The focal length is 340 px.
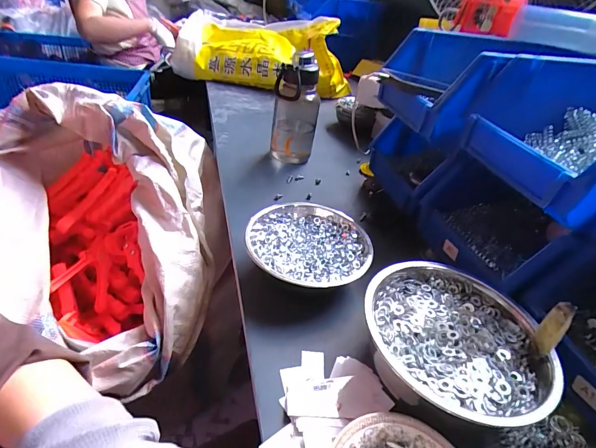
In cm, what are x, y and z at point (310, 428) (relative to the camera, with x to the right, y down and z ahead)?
(1.2, 18.8, 31.5)

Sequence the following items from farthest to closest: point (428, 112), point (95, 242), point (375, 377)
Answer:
point (95, 242)
point (428, 112)
point (375, 377)

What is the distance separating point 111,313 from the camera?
2.240 feet

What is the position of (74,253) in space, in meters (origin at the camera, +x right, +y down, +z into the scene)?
(-0.500, 0.065, 0.773)

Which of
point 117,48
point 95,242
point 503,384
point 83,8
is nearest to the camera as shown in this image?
point 503,384

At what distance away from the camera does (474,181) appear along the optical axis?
0.51 m

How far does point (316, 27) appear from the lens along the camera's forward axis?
1.10 m

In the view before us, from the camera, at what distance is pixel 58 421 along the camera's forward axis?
0.20 meters

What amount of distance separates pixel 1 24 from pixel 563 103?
2.19 m

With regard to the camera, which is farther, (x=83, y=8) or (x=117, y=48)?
(x=117, y=48)

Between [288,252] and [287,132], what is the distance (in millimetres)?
354

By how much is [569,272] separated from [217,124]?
0.76 m

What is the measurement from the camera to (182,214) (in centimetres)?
59.6

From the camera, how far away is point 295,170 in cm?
73.5

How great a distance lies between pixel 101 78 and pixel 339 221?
142.9 cm

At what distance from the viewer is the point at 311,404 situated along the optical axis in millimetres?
333

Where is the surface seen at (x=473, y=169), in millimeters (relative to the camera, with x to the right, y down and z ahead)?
(259, -81, 503)

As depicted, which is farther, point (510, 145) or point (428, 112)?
point (428, 112)

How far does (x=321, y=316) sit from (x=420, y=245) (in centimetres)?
23.8

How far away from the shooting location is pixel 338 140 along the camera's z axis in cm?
92.7

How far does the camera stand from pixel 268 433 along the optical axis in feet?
1.02

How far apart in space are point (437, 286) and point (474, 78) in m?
0.29
